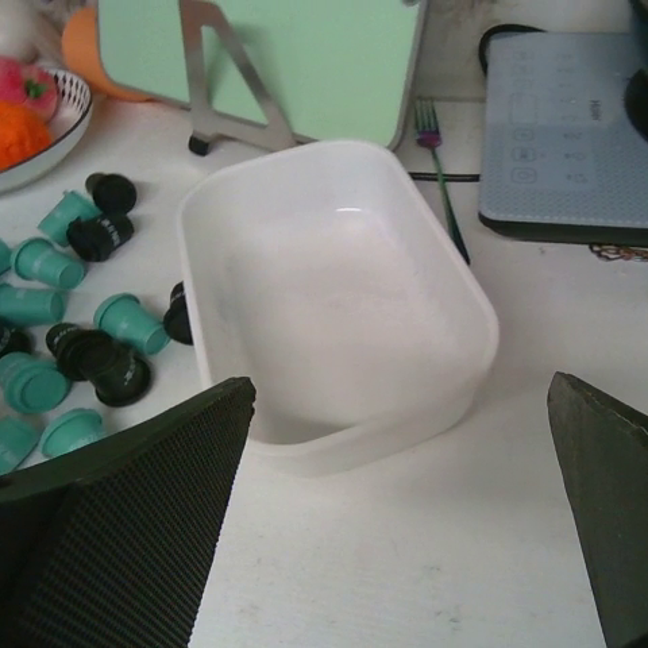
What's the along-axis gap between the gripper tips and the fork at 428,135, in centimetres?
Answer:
37.8
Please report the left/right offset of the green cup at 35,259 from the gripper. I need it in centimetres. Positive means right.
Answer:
-27.2
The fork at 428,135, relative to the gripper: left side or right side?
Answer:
right
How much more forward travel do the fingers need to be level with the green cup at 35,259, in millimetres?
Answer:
212
